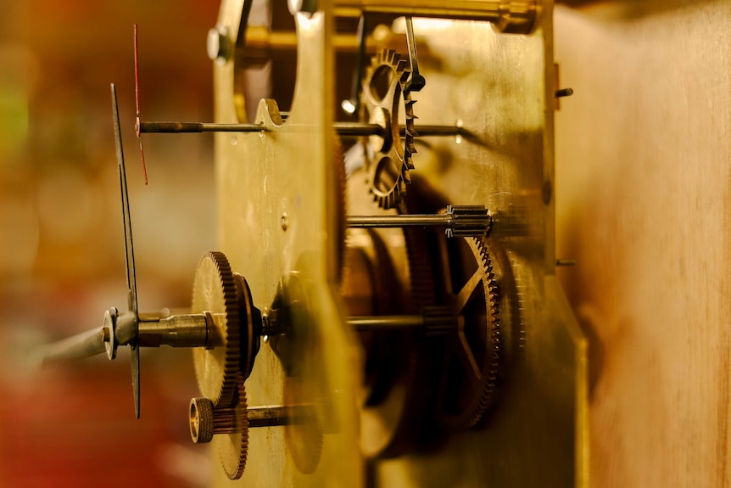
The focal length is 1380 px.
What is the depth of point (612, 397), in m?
0.26
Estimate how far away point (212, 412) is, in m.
0.22
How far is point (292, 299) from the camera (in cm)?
21.8
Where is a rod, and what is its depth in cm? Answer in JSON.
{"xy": [257, 127], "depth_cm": 23.3}
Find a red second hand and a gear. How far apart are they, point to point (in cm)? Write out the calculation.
Red second hand: pixel (138, 103), depth ≈ 22.7 cm
Gear: pixel (472, 341), depth ≈ 24.2 cm
Difference across the image ≈ 6.9 cm
Depth difference = 24.2 - 22.7 = 1.5 cm
Total distance = √(difference across the image² + depth difference²) = √(6.9² + 1.5²) = 7.1 cm
